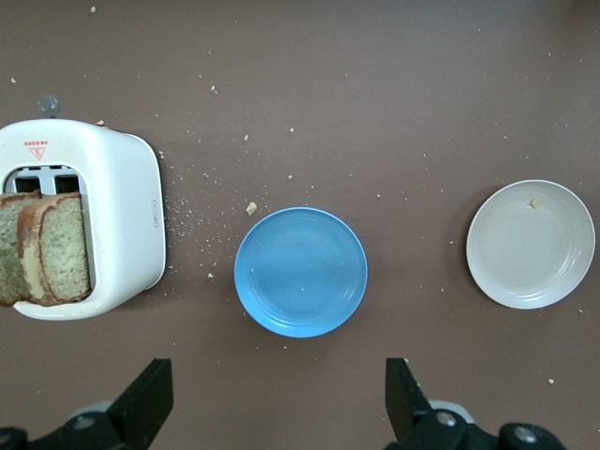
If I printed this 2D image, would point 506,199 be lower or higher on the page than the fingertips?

higher

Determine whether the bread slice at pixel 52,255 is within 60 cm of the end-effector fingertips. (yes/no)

yes

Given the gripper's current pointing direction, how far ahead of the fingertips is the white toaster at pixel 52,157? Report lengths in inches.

approximately 9 in

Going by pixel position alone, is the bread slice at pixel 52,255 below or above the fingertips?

above

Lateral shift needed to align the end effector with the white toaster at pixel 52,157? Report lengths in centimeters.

left 25 cm

